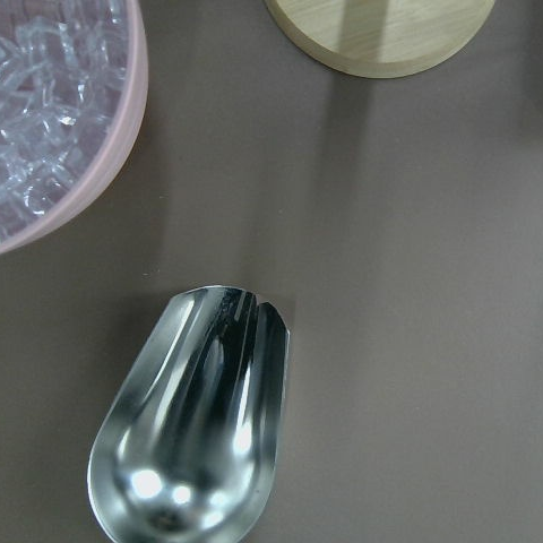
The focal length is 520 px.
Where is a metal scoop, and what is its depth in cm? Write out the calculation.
Pixel: (184, 451)
Edges: (111, 407), (278, 427)
Span in the image = sqrt((278 - 111)^2 + (427 - 407)^2) = 168 px
Real span ≈ 9.2 cm
Distance from the camera = focal length * real span / span in the image = 520 * 9.2 / 168 = 28.5 cm
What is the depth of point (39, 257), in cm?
30.9
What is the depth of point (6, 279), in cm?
30.8
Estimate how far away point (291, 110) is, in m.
0.314
